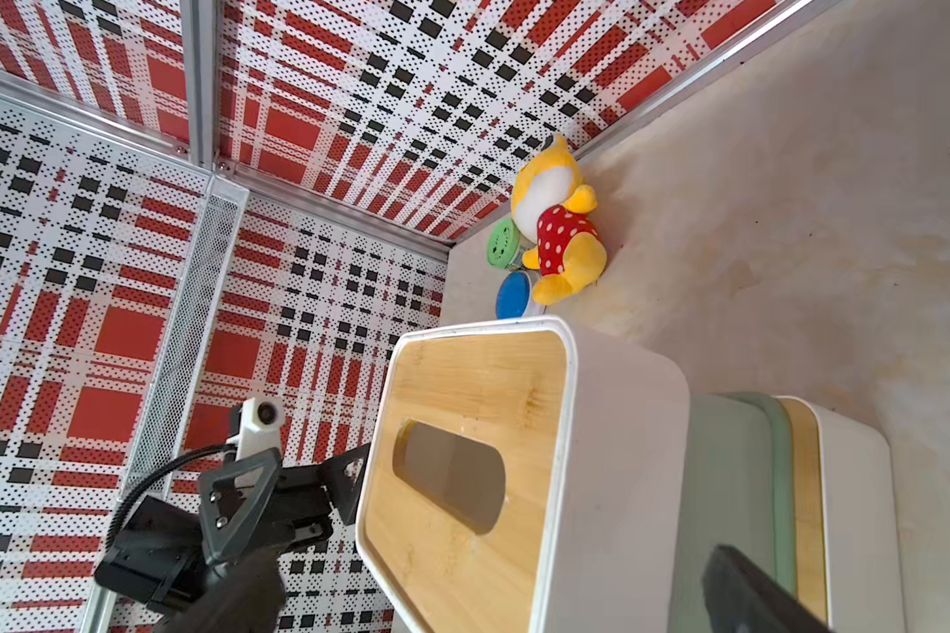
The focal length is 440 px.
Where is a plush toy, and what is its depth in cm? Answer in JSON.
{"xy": [554, 202], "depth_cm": 51.5}
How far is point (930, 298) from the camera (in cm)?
26.2
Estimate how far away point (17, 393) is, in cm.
60.4
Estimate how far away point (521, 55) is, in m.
0.513
